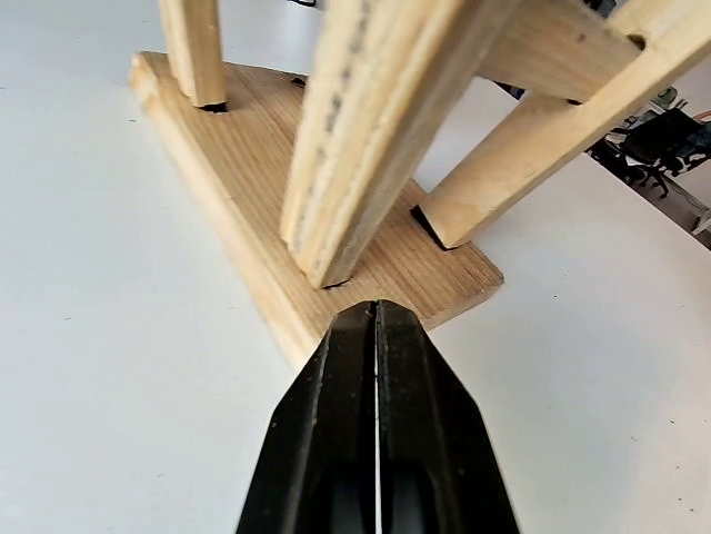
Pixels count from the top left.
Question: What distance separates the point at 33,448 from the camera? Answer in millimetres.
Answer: approximately 99 mm

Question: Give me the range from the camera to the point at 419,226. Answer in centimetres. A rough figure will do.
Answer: approximately 21 cm

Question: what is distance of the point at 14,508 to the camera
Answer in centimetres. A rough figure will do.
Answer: approximately 9 cm

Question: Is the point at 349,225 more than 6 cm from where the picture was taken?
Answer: yes

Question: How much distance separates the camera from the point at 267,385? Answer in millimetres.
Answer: approximately 137 mm

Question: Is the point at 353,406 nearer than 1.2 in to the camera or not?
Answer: no

